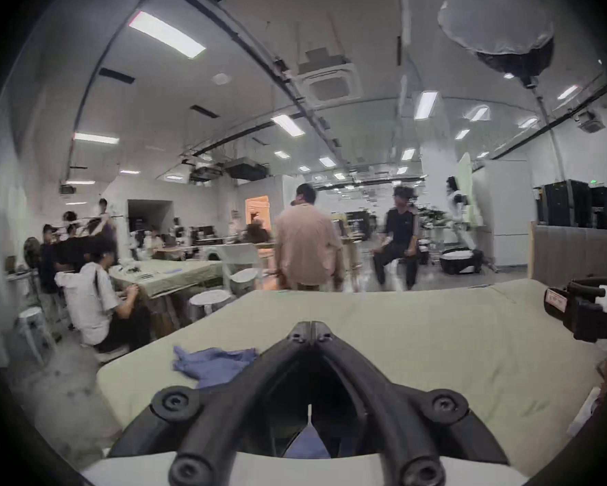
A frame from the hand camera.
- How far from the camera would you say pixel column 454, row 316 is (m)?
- About 0.62 meters
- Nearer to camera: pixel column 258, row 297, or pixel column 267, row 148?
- Pixel column 258, row 297
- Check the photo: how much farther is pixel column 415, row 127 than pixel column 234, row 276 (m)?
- About 3.64 meters
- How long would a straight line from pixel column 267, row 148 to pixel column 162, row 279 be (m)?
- About 7.90 meters
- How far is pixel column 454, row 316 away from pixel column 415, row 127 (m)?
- About 7.48 meters
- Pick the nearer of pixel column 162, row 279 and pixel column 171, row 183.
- Pixel column 162, row 279
